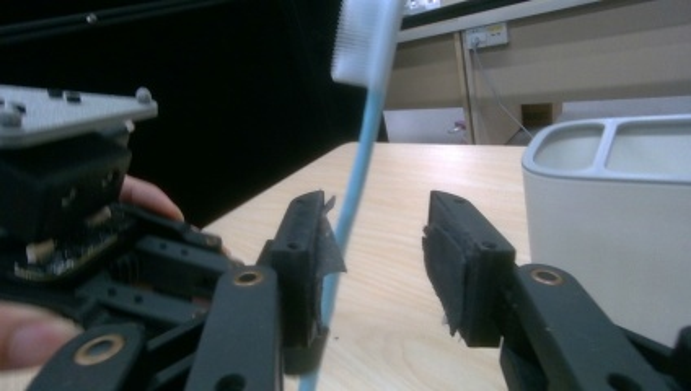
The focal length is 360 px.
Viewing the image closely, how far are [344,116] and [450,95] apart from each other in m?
0.559

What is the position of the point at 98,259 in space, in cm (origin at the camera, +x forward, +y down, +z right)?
(13.9, 2.6, -9.7)

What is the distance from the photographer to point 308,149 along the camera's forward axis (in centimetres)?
161.0

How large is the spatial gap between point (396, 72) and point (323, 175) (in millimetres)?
1423

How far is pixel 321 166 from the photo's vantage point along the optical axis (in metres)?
0.591

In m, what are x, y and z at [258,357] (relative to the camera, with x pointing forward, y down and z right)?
(0.050, 0.023, -0.012)

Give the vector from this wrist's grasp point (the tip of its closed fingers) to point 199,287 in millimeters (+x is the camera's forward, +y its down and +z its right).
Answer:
(51, 36, -76)

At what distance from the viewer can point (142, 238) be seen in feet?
0.535

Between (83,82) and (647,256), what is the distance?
4.113ft

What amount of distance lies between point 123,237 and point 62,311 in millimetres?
40

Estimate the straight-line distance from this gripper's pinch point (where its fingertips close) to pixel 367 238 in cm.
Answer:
26.2

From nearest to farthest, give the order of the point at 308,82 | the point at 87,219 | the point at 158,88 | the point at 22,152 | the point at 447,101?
the point at 22,152
the point at 87,219
the point at 158,88
the point at 308,82
the point at 447,101

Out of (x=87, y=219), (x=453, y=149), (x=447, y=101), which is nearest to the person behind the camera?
(x=87, y=219)

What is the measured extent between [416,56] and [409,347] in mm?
1677

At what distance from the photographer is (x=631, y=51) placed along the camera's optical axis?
1204 millimetres

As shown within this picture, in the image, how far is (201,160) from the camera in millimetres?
1268

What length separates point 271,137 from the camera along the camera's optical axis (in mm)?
1470

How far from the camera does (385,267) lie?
32.4cm

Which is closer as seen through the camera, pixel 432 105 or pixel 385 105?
pixel 432 105

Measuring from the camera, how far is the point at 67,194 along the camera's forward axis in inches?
4.99

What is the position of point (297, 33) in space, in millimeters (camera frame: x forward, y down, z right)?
(1388, -636, -187)

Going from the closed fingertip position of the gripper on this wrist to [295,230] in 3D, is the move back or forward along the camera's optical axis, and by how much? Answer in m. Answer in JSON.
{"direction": "back", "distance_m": 0.033}

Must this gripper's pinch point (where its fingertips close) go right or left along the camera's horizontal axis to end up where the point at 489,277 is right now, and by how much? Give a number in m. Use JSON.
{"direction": "right", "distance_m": 0.021}

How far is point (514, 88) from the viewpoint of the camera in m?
1.514

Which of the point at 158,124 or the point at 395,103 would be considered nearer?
the point at 158,124

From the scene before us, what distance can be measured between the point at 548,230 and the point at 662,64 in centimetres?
143.1

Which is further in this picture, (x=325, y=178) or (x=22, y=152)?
(x=325, y=178)
